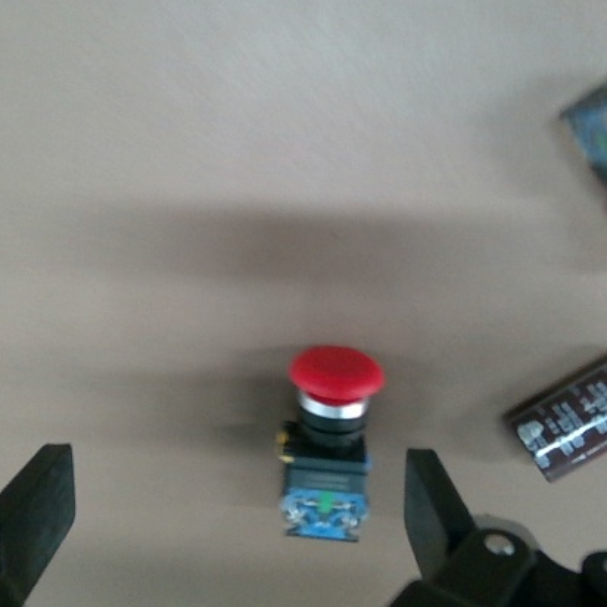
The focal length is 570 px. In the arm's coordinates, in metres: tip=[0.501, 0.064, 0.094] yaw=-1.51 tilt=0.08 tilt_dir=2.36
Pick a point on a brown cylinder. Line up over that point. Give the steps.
Brown cylinder: pixel (594, 414)
Spot straight below the gripper: (268, 352)
Offset right in the picture ≈ 0.133 m
Offset up in the picture ≈ -0.016 m
Picture right, in the arm's axes = (cos(yaw), sin(yaw)) = (cos(-1.51), sin(-1.51)) = (0.061, -0.998)
Picture up, in the arm's axes = (-sin(yaw), cos(yaw)) = (0.998, 0.061)
Move = offset right × picture right + offset up × picture up = 0.133 × (0.061, -0.998) + (-0.016) × (0.998, 0.061) = (-0.008, -0.134) m
Target = tip + move = (0.501, 0.064) + (-0.008, -0.134) = (0.493, -0.070) m
Length of the move = √((-0.008)² + (-0.134)²) = 0.134 m
Lined up already (within 0.02 m)? 0.134 ≥ 0.02, so no
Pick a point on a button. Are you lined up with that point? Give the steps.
Button: pixel (333, 436)
Spot straight below the gripper: (268, 352)
Offset right in the picture ≈ 0.029 m
Offset up in the picture ≈ -0.024 m
Picture right, in the arm's axes = (cos(yaw), sin(yaw)) = (cos(-1.51), sin(-1.51)) = (0.061, -0.998)
Picture up, in the arm's axes = (-sin(yaw), cos(yaw)) = (0.998, 0.061)
Move = offset right × picture right + offset up × picture up = 0.029 × (0.061, -0.998) + (-0.024) × (0.998, 0.061) = (-0.022, -0.030) m
Target = tip + move = (0.501, 0.064) + (-0.022, -0.030) = (0.479, 0.034) m
Length of the move = √((-0.022)² + (-0.030)²) = 0.037 m
Lined up (within 0.02 m)? 0.037 ≥ 0.02, so no
